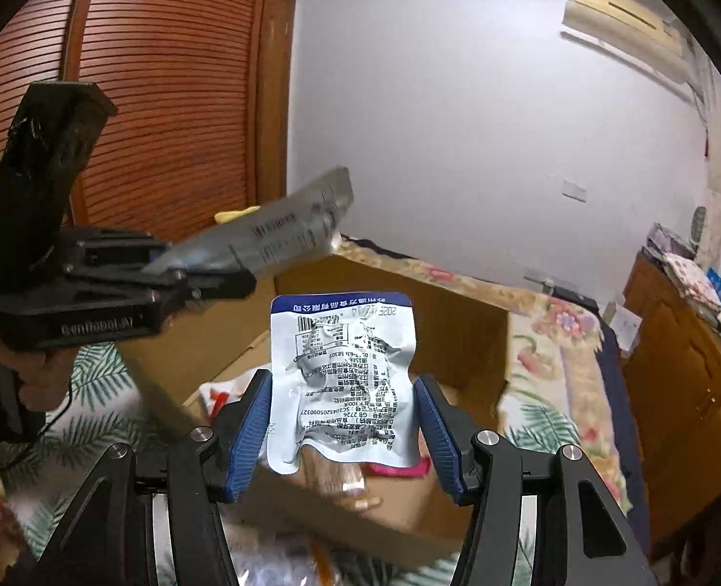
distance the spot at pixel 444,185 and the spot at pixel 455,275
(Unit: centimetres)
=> About 81.8 centimetres
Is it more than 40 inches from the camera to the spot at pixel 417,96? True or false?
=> True
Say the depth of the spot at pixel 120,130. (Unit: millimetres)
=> About 513 millimetres
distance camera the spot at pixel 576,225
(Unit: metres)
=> About 1.489 metres
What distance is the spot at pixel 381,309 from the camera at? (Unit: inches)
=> About 5.4 inches
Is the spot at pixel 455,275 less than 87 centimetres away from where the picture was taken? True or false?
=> False
